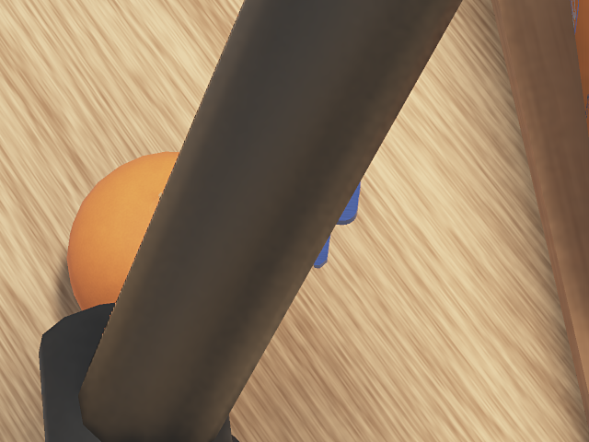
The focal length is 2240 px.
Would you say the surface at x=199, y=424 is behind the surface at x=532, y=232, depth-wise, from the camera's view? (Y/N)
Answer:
N
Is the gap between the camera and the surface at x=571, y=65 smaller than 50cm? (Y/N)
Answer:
N
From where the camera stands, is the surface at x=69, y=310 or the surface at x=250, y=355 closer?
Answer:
The surface at x=250, y=355, it seems.
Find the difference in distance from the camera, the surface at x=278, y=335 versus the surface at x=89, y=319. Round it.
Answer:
Something like 14cm.
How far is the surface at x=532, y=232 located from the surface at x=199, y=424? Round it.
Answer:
approx 23cm
